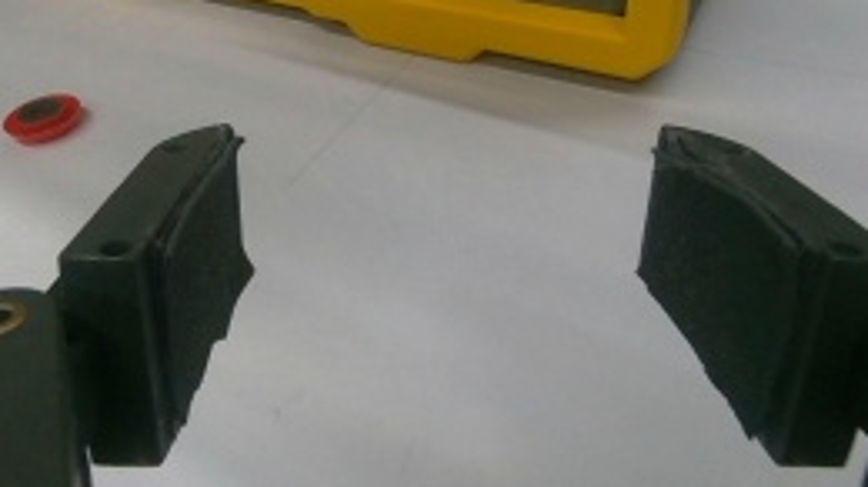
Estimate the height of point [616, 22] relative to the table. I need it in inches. 1.0 inches
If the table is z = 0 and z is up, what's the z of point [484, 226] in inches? 0.0 inches
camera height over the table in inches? 6.0 inches
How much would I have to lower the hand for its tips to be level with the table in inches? 3.0 inches
